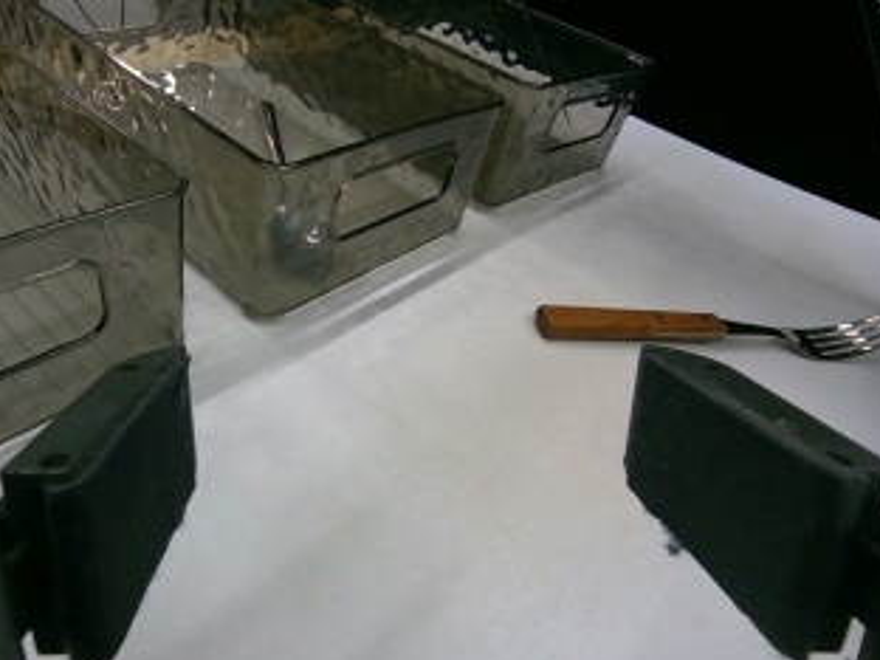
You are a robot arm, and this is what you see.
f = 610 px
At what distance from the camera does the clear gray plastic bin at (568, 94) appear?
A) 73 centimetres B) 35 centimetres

B

